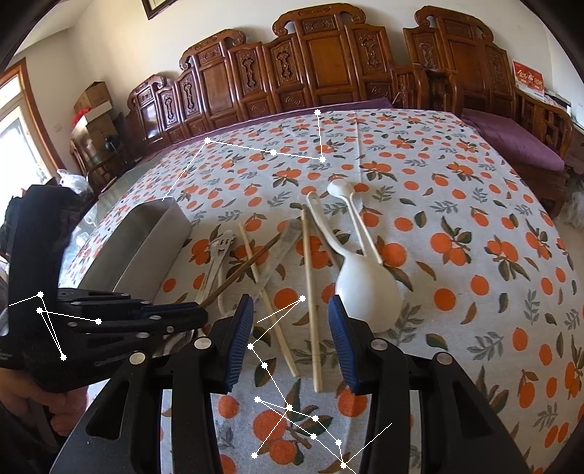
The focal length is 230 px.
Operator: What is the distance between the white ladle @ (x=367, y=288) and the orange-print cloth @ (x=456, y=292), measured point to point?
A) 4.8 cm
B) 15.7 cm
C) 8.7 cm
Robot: C)
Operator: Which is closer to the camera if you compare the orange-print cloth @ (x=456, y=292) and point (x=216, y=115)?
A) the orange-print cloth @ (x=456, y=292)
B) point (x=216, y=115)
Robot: A)
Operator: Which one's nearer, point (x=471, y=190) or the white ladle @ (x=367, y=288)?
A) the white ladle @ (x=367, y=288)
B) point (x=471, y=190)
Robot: A)
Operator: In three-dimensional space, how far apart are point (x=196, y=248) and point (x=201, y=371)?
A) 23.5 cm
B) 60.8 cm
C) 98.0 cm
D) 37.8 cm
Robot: A)
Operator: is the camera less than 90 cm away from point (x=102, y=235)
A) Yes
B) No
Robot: A)
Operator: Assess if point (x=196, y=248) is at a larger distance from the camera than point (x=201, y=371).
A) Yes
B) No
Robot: A)
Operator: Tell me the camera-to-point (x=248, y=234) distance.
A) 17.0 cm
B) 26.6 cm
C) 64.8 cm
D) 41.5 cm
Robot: B)
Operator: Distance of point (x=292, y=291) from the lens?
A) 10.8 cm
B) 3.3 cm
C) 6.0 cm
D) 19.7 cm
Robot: D)
